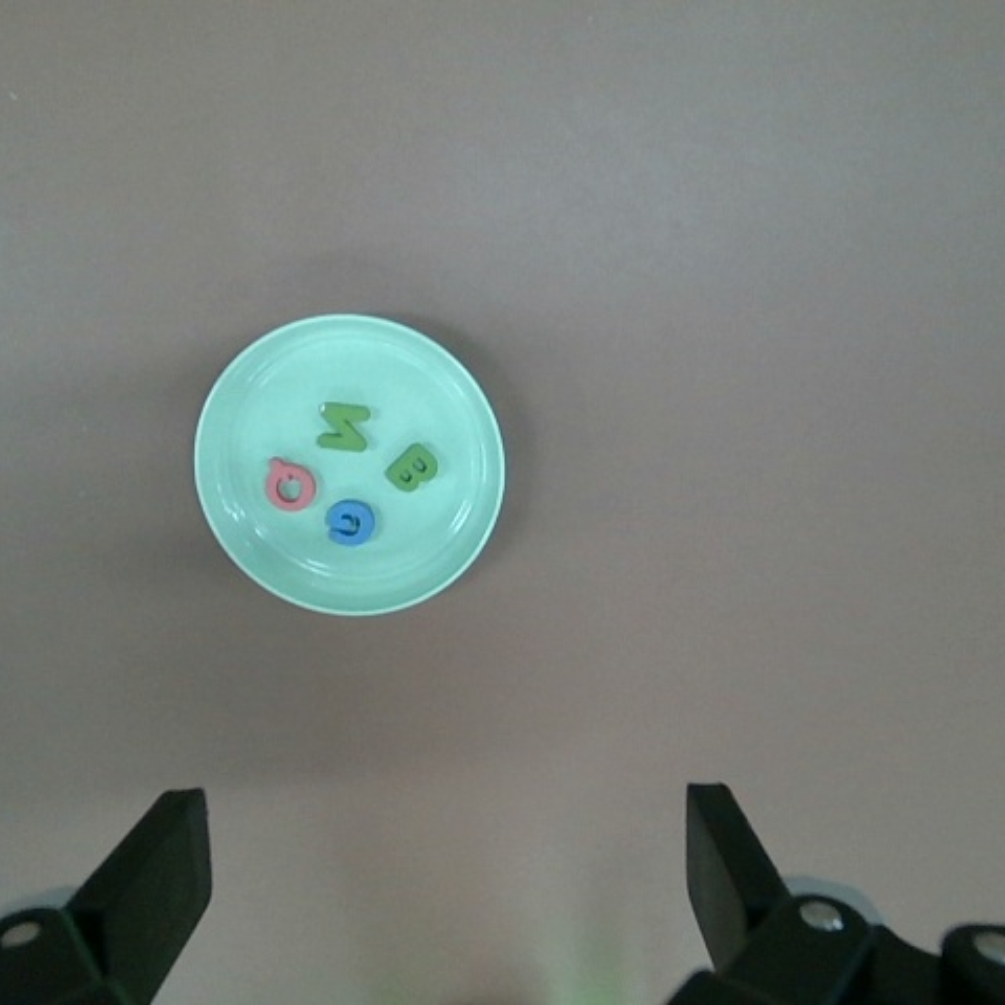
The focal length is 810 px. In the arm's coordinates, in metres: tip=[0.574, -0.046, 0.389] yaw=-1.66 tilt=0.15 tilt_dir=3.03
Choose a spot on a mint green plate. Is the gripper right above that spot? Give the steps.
Mint green plate: at (438, 507)
Spot straight below the gripper: (480, 442)
Gap right in the picture ≈ -0.028 m
Gap up in the picture ≈ -0.046 m
Picture right, in the arm's axes = (cos(yaw), sin(yaw)) = (cos(-1.66), sin(-1.66)) = (-0.089, -0.996)
Picture up, in the arm's axes = (-sin(yaw), cos(yaw)) = (0.996, -0.089)
Move = gap right × picture right + gap up × picture up = -0.028 × (-0.089, -0.996) + (-0.046) × (0.996, -0.089) = (-0.043, 0.032) m
Goal = tip + move = (0.574, -0.046) + (-0.043, 0.032) = (0.531, -0.014) m
Length of the move = √((-0.043)² + 0.032²) = 0.054 m
Lined up (within 0.02 m)? 0.054 ≥ 0.02, so no
